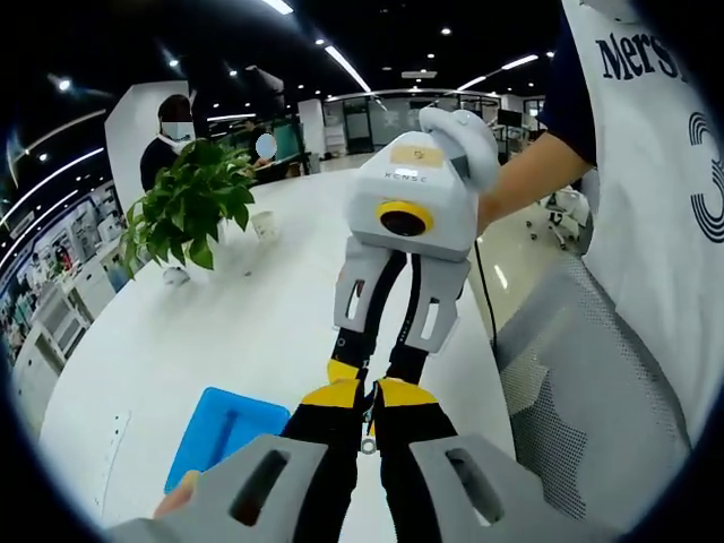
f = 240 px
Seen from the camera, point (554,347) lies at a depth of 217 mm.
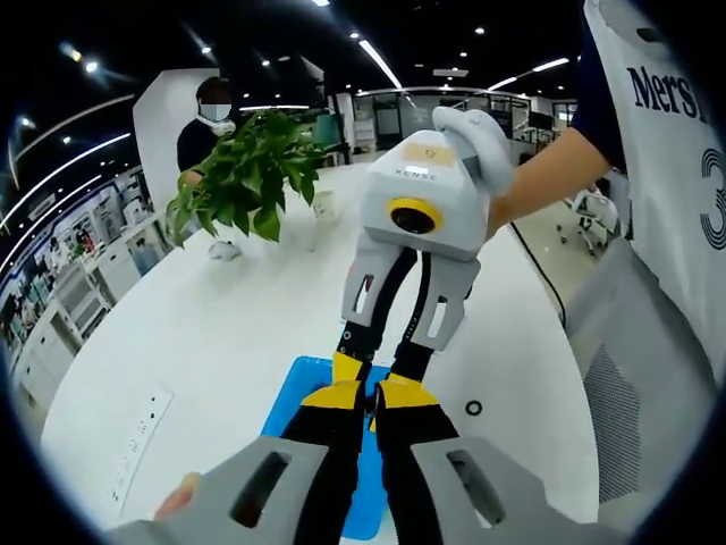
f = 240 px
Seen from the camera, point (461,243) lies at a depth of 126 mm.
